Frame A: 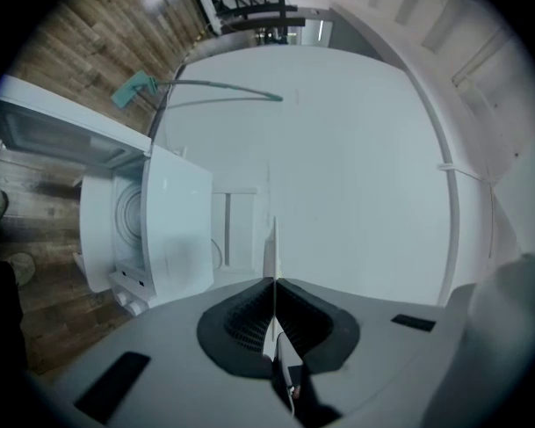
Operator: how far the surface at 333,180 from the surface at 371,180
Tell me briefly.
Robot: Around 19.5 centimetres.
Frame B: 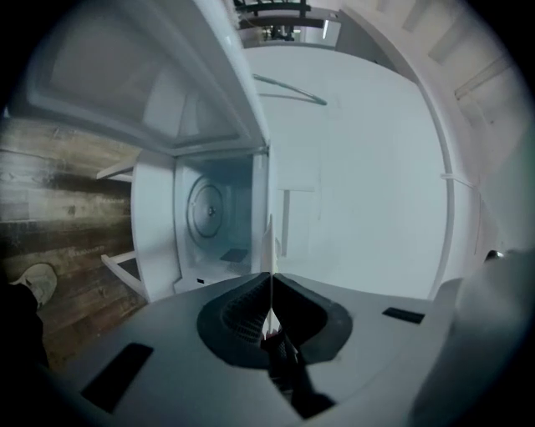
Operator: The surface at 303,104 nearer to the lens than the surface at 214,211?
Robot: no
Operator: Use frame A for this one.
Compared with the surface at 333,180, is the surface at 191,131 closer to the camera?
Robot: no
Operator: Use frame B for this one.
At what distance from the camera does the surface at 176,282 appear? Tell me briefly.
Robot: Maybe 28.4 centimetres.
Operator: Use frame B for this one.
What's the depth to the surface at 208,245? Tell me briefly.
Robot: Roughly 39.0 centimetres from the viewpoint.
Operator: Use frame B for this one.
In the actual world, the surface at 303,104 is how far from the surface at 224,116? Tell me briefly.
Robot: Around 69.0 centimetres, point to point.
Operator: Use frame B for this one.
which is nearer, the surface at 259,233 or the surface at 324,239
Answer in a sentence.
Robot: The surface at 259,233 is closer to the camera.
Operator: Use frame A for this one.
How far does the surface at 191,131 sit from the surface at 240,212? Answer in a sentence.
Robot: That's roughly 56.8 centimetres.
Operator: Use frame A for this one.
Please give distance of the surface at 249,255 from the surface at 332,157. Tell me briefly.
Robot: Somewhere around 56.2 centimetres.
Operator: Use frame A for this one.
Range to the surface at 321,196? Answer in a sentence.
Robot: Its depth is about 53.8 centimetres.
